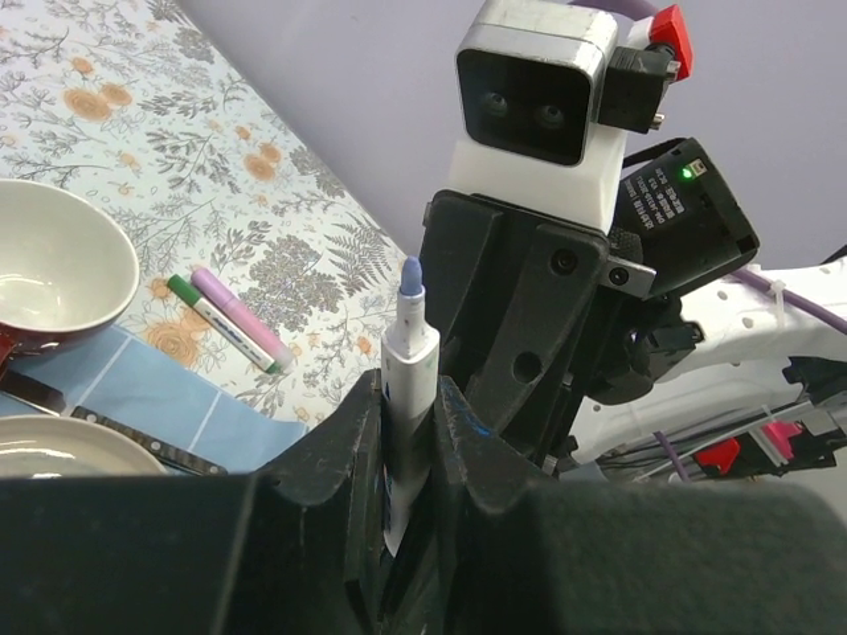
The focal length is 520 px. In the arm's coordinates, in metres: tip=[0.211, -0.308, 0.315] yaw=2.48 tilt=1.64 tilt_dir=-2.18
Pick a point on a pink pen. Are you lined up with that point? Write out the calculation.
Pink pen: at (204, 278)
Going straight down, the gripper lands at: (94, 609)
Offset right in the image ≈ -0.023 m (as if seen from straight overhead; perspective puts the point's pixel right of the landing spot)
Offset up in the image ≈ 0.259 m
Image right, in the arm's axes = (cos(yaw), sin(yaw)) = (cos(2.48), sin(2.48)) = (-0.789, 0.614)
Image up, in the arm's axes = (-sin(yaw), cos(yaw)) = (-0.614, -0.789)
Move = offset right × image right + offset up × image up = -0.023 × (-0.789, 0.614) + 0.259 × (-0.614, -0.789) = (-0.141, -0.218) m
New position = tip + move = (0.211, -0.308) + (-0.141, -0.218) = (0.070, -0.526) m
Length of the move = √((-0.141)² + (-0.218)²) = 0.260 m
Lined up (within 0.02 m)? 0.260 ≥ 0.02, so no
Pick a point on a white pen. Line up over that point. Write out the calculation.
White pen: at (178, 285)
Going straight down, the gripper lands at: (94, 609)
Offset right in the image ≈ -0.039 m (as if seen from straight overhead; perspective puts the point's pixel right of the landing spot)
Offset up in the image ≈ 0.249 m
Image right, in the arm's axes = (cos(yaw), sin(yaw)) = (cos(2.48), sin(2.48)) = (-0.789, 0.614)
Image up, in the arm's axes = (-sin(yaw), cos(yaw)) = (-0.614, -0.789)
Move = offset right × image right + offset up × image up = -0.039 × (-0.789, 0.614) + 0.249 × (-0.614, -0.789) = (-0.122, -0.220) m
New position = tip + move = (0.211, -0.308) + (-0.122, -0.220) = (0.089, -0.528) m
Length of the move = √((-0.122)² + (-0.220)²) = 0.252 m
Lined up before moving (within 0.02 m)? 0.252 ≥ 0.02, so no
